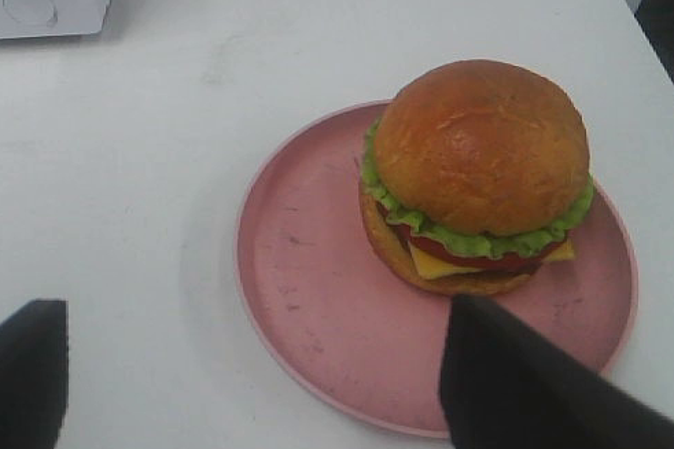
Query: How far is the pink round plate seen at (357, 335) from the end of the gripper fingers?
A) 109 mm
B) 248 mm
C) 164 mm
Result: B) 248 mm
